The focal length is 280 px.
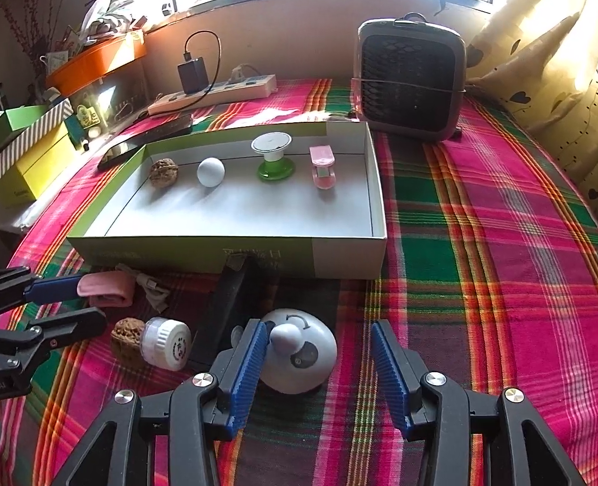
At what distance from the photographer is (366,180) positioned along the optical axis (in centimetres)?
22.0

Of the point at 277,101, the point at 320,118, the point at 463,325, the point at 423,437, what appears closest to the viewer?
the point at 423,437

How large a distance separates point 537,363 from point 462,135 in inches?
11.11

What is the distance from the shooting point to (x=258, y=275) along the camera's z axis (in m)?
0.15

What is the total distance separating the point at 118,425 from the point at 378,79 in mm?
313

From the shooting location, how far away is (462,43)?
17.9cm

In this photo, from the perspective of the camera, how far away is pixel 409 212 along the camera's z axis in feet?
0.64

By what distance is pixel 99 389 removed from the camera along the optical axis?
122 mm

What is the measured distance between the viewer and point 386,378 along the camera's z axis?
0.08 meters

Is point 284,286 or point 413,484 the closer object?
point 413,484

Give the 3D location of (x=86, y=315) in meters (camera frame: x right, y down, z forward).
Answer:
(-0.125, 0.040, 0.122)

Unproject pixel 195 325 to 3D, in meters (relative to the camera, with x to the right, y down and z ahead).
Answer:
(-0.062, 0.048, 0.150)

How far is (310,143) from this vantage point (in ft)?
0.81

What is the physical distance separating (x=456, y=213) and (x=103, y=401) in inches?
11.08

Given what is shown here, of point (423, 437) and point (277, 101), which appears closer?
point (423, 437)

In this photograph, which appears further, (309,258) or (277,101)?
(277,101)

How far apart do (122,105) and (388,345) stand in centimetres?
72.6

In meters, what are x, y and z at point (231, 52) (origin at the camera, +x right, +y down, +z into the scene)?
(-0.158, -0.429, 0.498)

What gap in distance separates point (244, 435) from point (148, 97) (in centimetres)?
77.1

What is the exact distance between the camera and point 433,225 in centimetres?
18.2

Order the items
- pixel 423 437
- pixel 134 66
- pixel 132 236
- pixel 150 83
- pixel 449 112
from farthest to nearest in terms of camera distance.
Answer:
1. pixel 150 83
2. pixel 134 66
3. pixel 449 112
4. pixel 132 236
5. pixel 423 437

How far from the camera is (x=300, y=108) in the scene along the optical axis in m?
0.36

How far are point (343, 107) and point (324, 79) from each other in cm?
18.2
